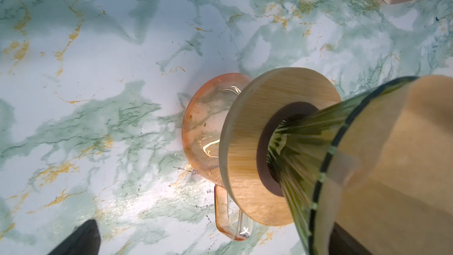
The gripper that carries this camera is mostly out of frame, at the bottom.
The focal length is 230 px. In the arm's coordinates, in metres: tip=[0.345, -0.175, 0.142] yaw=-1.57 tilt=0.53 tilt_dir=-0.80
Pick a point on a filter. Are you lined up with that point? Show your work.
Filter: pixel (416, 180)
Where the gripper would land: (152, 144)
Offset right in the picture ≈ 0.110 m
Offset up in the picture ≈ 0.009 m, ignoring height (the point only appears below the landing spot because of the viewpoint)
Picture right, in the arm's axes = (cos(yaw), sin(yaw)) = (cos(-1.57), sin(-1.57)) = (0.001, -1.000)
Picture up, in the arm's axes = (-sin(yaw), cos(yaw)) = (1.000, 0.001)
Move = offset right · picture right + offset up · picture up = 0.110 · (0.001, -1.000) + 0.009 · (1.000, 0.001) = (0.009, -0.110) m
Goal = tip + move = (0.345, -0.175) + (0.009, -0.110) = (0.354, -0.285) m
Length of the move = √(0.009² + (-0.110)²) = 0.110 m
Lined up (within 0.02 m)? 0.110 ≥ 0.02, so no
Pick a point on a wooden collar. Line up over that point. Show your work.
Wooden collar: pixel (246, 138)
Where the gripper would land: (152, 144)
Offset right in the picture ≈ 0.038 m
Offset up in the picture ≈ 0.027 m
Picture right, in the arm's axes = (cos(yaw), sin(yaw)) = (cos(-1.57), sin(-1.57)) = (0.001, -1.000)
Picture up, in the arm's axes = (-sin(yaw), cos(yaw)) = (1.000, 0.001)
Move = offset right · picture right + offset up · picture up = 0.038 · (0.001, -1.000) + 0.027 · (1.000, 0.001) = (0.027, -0.038) m
Goal = tip + move = (0.345, -0.175) + (0.027, -0.038) = (0.372, -0.213) m
Length of the move = √(0.027² + (-0.038)²) = 0.047 m
Lined up already (within 0.02 m)? 0.047 ≥ 0.02, so no
